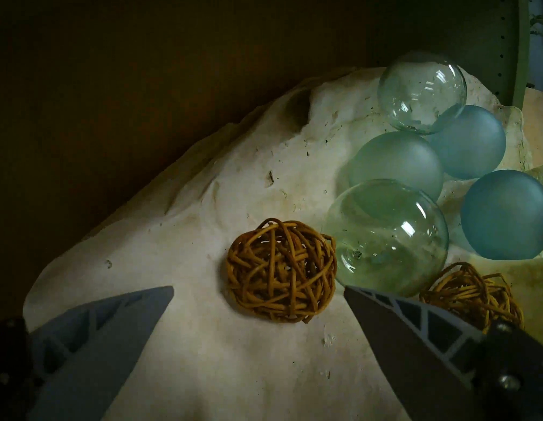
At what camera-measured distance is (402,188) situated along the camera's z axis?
0.684 feet

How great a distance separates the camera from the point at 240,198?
9.81 inches

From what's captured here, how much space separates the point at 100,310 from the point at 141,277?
0.392 ft

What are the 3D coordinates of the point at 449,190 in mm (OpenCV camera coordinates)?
(217, -25, 306)

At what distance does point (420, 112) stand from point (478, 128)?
79 mm

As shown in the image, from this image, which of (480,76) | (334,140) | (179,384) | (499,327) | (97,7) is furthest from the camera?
(480,76)

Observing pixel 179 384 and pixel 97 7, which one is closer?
pixel 179 384

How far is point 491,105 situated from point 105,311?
1.720 feet

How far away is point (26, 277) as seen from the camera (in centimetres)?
20.2

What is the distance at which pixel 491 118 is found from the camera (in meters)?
0.284

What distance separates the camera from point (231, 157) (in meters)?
0.250

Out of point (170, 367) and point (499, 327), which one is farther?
point (170, 367)

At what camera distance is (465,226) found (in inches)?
9.22

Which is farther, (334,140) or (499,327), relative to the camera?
(334,140)

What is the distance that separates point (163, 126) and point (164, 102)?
0.024 m

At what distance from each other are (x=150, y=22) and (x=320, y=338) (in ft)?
1.037

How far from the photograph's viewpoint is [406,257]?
0.652 ft

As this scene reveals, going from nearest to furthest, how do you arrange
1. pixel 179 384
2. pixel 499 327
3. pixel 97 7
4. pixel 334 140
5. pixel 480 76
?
pixel 499 327
pixel 179 384
pixel 97 7
pixel 334 140
pixel 480 76

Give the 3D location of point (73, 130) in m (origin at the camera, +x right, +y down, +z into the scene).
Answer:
(-0.172, -0.072, 0.204)

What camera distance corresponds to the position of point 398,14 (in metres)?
0.426

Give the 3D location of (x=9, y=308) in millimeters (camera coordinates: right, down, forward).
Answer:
(-253, 94, 194)

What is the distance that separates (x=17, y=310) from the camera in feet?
0.657

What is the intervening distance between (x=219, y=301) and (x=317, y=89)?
0.785 feet
